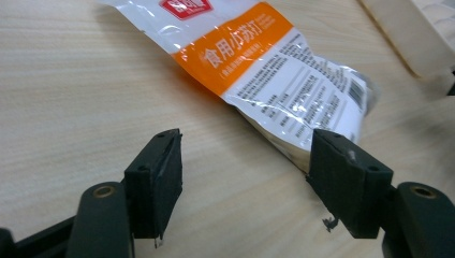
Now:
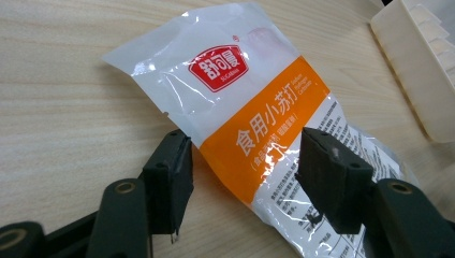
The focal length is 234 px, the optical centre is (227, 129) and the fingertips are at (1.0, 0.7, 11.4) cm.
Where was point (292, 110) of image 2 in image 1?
[256, 39]
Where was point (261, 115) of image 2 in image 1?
[226, 41]
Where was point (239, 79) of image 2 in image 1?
[204, 14]
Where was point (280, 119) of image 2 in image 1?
[245, 45]
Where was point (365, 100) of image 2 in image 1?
[339, 41]
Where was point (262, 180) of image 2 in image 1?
[230, 84]
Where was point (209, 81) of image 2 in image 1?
[177, 13]
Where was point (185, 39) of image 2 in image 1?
out of view
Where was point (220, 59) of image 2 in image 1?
[187, 0]
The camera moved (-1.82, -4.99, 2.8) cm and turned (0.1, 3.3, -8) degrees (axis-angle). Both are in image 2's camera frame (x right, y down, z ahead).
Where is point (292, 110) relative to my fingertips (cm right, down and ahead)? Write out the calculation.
In image 1: (256, 39)
Lens distortion: small
With the camera's turn undone = (256, 39) rotated by (-0.1, -3.3, 8) degrees = (255, 44)
Shift in y = 44 - 110 = -66 px
Pixels from centre = 44 - 129 = -85 px
Depth = (focal length · move down - pixels from centre · move ahead) / shift = (234 · (-4.99) - (-85) · 2.8) / (-66) = (-1167.66 - (-238)) / (-66) = -929.66 / (-66) = 14.1 cm
Right of the camera = (x - centre x) · depth / focal length = (292 - 227) · 14.1 / 234 = 3.9 cm
Down from the camera = (y - centre y) · depth / focal length = (110 - 129) · 14.1 / 234 = -1.1 cm
From the fingertips = (right, down, depth) - fingertips = (3.9, -1.1, 14.1) - (1.0, 0.7, 11.4) = (2.9, -1.8, 2.7) cm
Would closing now pinch that exact spot? no
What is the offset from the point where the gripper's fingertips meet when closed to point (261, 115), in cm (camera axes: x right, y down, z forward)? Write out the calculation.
In image 1: (226, 41)
Lens distortion: small
With the camera's turn undone = (226, 41) rotated by (-0.1, -3.3, 8) degrees = (225, 41)
Shift in y = 41 - 115 = -74 px
Pixels from centre = 41 - 129 = -88 px
Depth = (focal length · move down - pixels from centre · move ahead) / shift = (234 · (-4.99) - (-88) · 2.8) / (-74) = (-1167.66 - (-246.4)) / (-74) = -921.26 / (-74) = 12.4 cm
Right of the camera = (x - centre x) · depth / focal length = (261 - 227) · 12.4 / 234 = 1.8 cm
Down from the camera = (y - centre y) · depth / focal length = (115 - 129) · 12.4 / 234 = -0.7 cm
From the fingertips = (right, down, depth) - fingertips = (1.8, -0.7, 12.4) - (1.0, 0.7, 11.4) = (0.8, -1.4, 1.0) cm
Would closing now pinch that exact spot? no
